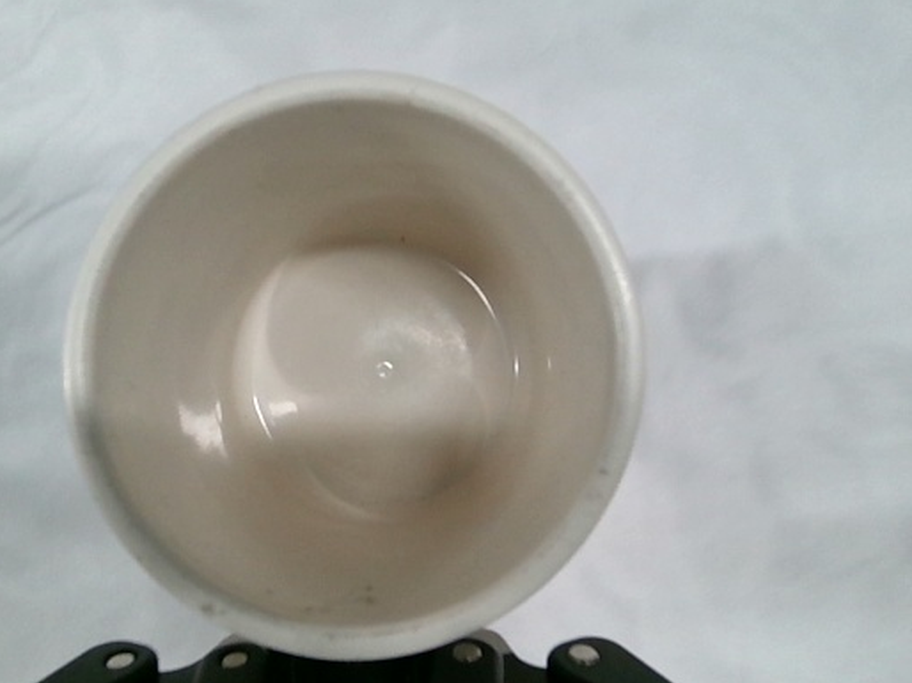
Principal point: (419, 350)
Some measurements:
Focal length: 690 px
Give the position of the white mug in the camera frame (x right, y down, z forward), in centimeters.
-1.8, 0.8, 18.4
